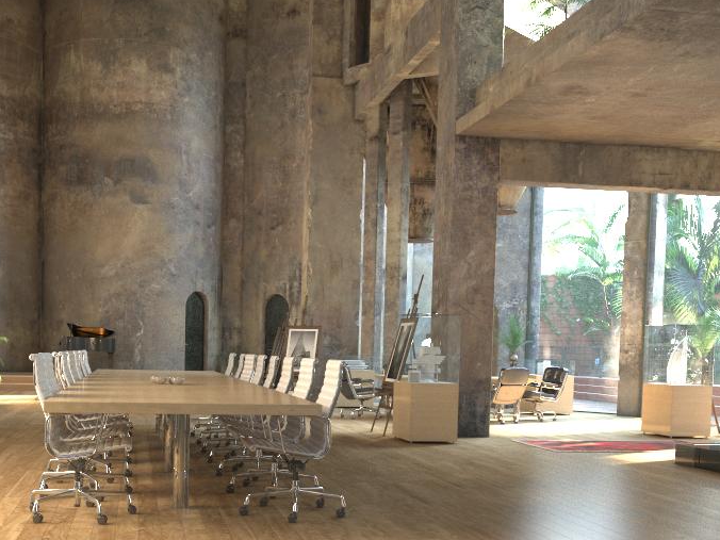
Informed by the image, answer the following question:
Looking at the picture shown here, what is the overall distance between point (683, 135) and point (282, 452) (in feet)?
27.7

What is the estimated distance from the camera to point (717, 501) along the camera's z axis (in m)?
7.20

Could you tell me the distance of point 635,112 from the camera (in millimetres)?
11242

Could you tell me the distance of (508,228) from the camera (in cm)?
1942

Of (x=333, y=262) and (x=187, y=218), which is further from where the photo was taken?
(x=187, y=218)

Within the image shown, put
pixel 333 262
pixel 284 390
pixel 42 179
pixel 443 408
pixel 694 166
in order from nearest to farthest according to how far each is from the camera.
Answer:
pixel 284 390, pixel 443 408, pixel 694 166, pixel 333 262, pixel 42 179

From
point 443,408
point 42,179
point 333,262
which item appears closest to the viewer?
point 443,408

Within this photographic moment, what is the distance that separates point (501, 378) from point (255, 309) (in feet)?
42.3

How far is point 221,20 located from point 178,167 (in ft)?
14.9

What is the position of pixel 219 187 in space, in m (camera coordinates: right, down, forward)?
(-3.93, -2.27, 26.60)

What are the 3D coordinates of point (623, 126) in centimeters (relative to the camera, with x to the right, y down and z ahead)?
(314, -168, 1189)

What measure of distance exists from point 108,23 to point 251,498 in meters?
20.8

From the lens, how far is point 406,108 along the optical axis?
61.5ft

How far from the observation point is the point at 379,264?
66.8ft

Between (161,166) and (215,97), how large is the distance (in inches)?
111

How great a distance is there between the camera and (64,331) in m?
24.5

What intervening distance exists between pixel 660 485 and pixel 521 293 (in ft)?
37.6

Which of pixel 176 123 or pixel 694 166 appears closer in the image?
pixel 694 166

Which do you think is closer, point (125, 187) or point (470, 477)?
point (470, 477)

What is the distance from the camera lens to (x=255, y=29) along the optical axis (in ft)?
89.2

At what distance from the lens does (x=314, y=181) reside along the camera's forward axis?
1907cm

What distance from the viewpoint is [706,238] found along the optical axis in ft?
119

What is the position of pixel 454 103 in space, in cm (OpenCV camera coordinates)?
(118, -208, 1248)
